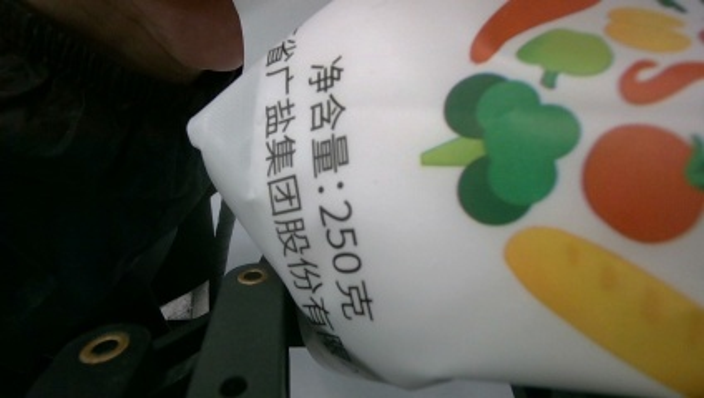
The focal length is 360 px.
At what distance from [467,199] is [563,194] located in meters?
0.013

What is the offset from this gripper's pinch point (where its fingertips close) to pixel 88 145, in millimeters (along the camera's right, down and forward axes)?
(-96, -24, 6)

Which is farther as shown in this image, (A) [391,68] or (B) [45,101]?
(B) [45,101]

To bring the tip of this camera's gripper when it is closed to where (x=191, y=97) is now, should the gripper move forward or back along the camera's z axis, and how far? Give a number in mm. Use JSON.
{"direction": "forward", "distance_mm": 30}

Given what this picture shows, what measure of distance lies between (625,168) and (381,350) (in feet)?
0.166

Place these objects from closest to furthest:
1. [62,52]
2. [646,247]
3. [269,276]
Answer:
[646,247] < [269,276] < [62,52]

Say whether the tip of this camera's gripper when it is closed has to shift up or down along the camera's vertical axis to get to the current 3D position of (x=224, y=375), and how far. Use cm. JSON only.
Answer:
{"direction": "down", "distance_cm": 2.3}

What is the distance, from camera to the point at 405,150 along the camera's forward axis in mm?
61

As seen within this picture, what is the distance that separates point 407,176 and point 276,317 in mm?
40

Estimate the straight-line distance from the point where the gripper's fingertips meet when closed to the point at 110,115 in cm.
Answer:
9.9

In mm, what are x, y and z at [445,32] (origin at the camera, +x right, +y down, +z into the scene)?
(16, -28, 61)

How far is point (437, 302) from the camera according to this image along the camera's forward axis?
0.060m

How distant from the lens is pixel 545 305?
0.055 meters

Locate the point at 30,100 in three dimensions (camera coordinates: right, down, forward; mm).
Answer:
(-96, -30, 108)

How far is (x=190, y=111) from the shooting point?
143 millimetres

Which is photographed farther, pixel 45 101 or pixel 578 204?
pixel 45 101

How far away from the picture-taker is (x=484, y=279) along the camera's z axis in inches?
2.26

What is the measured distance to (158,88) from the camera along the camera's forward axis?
131 millimetres

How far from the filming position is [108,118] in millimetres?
123

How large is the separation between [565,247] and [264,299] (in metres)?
0.058

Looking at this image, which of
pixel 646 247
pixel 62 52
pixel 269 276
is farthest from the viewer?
pixel 62 52

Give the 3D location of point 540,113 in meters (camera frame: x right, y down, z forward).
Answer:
(0.028, -0.012, 0.052)

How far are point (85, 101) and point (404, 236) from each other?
0.117 meters

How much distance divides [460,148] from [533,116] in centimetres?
1.1

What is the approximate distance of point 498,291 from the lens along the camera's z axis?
57 mm

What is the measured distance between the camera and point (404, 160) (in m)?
0.061

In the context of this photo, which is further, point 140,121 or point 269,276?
point 140,121
